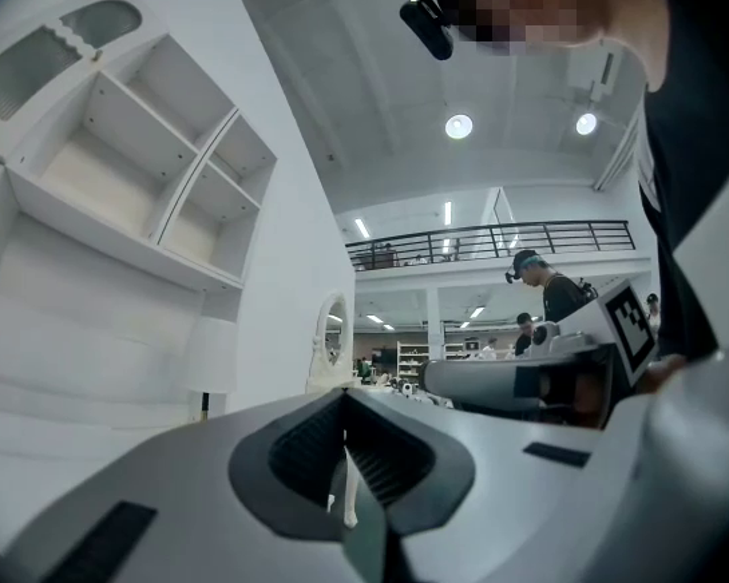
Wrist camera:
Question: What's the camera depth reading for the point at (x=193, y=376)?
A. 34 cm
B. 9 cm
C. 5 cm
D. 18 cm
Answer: A.

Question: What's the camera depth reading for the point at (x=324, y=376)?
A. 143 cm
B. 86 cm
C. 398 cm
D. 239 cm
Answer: A.

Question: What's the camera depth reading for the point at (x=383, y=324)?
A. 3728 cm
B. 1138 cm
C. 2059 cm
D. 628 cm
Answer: D.

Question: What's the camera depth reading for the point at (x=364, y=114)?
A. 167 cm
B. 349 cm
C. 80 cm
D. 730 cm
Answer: B.

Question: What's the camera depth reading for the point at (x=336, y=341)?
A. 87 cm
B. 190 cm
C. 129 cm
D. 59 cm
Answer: B.

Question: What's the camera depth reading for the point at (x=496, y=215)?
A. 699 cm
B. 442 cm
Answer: B.

